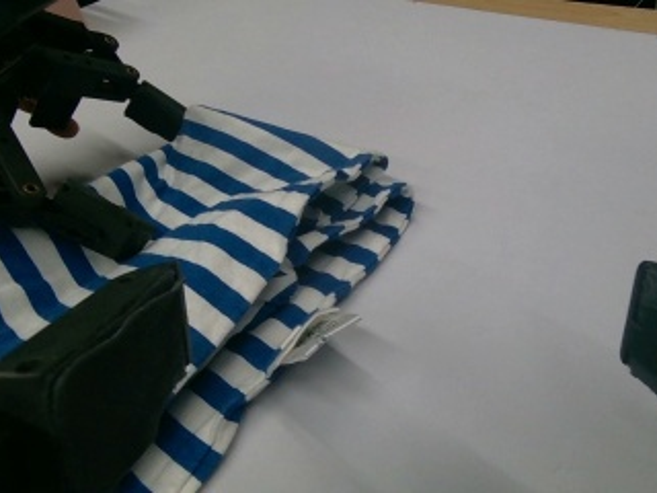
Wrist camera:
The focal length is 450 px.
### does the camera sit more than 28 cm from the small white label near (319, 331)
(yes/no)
no

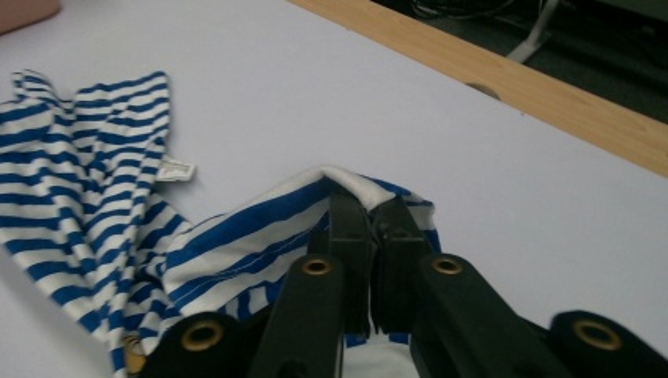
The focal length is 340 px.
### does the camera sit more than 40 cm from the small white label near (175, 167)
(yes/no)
no

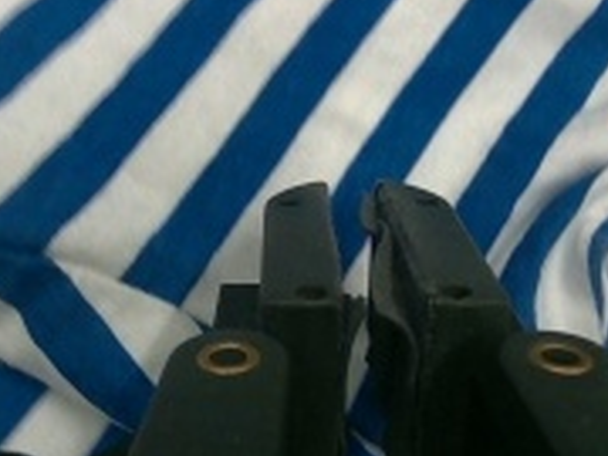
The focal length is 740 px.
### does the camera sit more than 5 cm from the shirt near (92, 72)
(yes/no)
yes

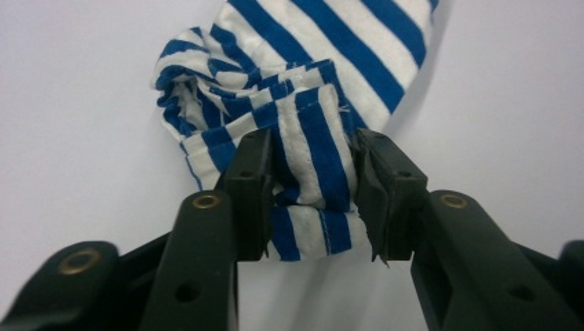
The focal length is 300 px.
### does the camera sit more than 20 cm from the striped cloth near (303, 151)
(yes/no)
no

